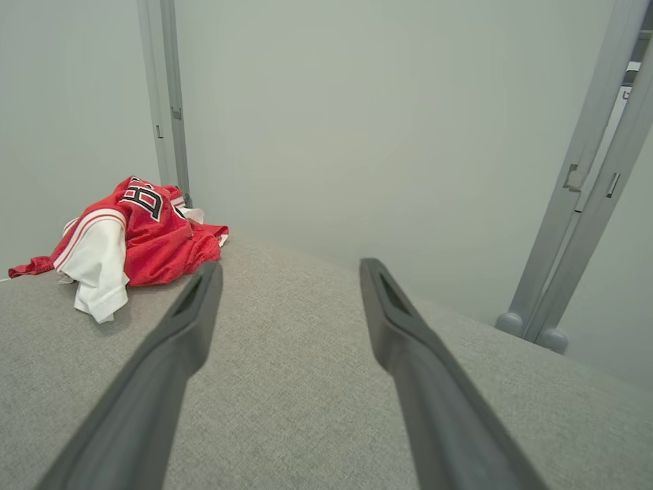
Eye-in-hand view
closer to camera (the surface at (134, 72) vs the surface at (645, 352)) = the surface at (645, 352)
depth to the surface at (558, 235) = 57.9 cm
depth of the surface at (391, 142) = 67.9 cm
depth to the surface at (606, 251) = 55.2 cm
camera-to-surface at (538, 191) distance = 57.5 cm
